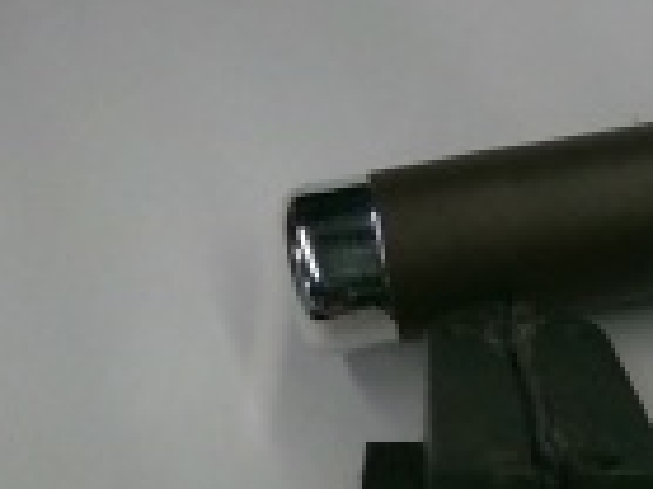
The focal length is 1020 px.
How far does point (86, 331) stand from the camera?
0.127m

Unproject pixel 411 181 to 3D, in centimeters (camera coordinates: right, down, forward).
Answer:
(0.8, -0.6, 10.0)

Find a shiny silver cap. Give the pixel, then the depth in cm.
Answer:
(335, 251), 9.8 cm

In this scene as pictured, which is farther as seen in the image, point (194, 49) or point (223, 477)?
point (194, 49)

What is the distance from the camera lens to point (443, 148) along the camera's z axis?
0.130 meters

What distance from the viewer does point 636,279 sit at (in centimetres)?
10.2

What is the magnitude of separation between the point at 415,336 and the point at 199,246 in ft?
0.124

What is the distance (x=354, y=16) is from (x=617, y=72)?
0.121 feet

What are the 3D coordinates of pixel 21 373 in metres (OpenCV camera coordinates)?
(-0.037, 0.016, 0.126)

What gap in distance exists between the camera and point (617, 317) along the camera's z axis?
11.5 centimetres

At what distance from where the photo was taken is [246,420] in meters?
0.118

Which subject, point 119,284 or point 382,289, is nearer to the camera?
point 382,289

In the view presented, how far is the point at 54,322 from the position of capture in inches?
5.07

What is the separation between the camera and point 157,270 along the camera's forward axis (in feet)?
0.426

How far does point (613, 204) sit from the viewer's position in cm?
9.7

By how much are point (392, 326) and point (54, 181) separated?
0.059 metres

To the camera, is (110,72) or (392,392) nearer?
(392,392)
